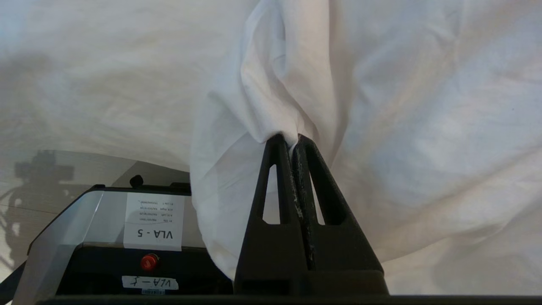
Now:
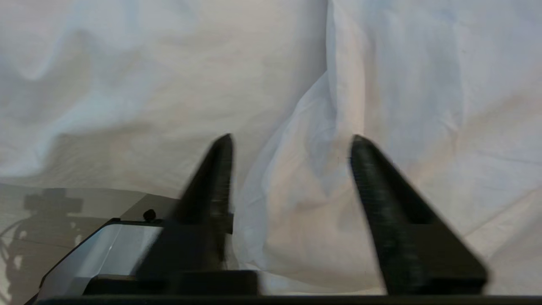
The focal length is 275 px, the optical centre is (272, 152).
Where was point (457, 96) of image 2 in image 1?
out of view
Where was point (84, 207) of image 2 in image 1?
[75, 174]
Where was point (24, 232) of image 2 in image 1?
[19, 200]
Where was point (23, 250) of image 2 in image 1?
[20, 217]
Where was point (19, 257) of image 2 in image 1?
[17, 224]
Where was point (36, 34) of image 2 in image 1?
out of view
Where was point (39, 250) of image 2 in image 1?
[35, 218]
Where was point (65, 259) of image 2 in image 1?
[49, 226]
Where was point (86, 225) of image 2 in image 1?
[78, 192]
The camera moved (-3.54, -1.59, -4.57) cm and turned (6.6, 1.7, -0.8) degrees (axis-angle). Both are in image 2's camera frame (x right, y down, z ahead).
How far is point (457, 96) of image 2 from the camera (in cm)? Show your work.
Match in image 1: out of view, so can't triangulate
Depth ~ 13.8 cm
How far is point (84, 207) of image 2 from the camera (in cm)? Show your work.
Match in image 1: (75, 174)
Lens distortion: small
Corrected for the turn = (75, 174) rotated by (-6.6, -1.7, 0.8) degrees = (59, 204)
Disparity in x = 59 - 84 = -25 px
Pixels from centre = 59 - 272 = -213 px
Depth = (focal length * move right - pixels from centre * move ahead) / disparity = (275 * (-3.54) - (-213) * (-4.57)) / (-25) = (-973.5 - 973.41) / (-25) = -1946.91 / (-25) = 77.9 cm
